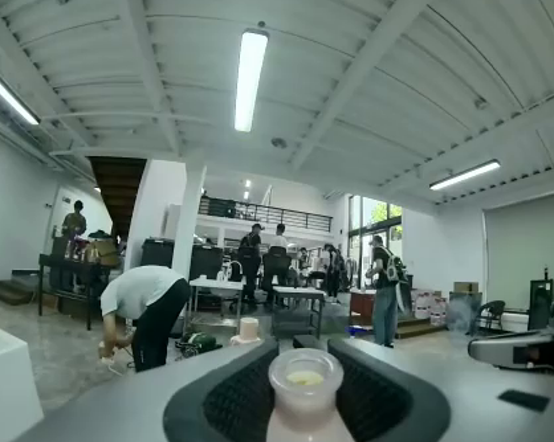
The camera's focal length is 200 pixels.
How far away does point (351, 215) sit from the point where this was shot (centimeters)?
Approx. 633.9 centimeters.
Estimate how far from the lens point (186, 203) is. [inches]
Approx. 120.1 inches.
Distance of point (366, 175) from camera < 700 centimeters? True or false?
True.
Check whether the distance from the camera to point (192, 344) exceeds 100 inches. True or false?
False.
